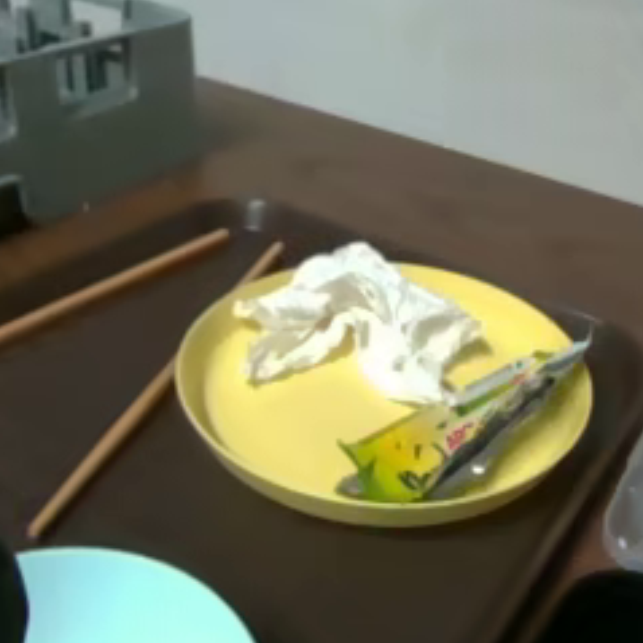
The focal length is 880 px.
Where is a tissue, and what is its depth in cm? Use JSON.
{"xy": [351, 299], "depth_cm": 43.3}
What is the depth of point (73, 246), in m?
0.508
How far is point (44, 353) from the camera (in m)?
0.408
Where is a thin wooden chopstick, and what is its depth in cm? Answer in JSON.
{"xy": [149, 399], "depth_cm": 38.0}
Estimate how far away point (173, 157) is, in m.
0.619
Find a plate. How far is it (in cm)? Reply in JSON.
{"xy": [273, 426], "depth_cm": 37.6}
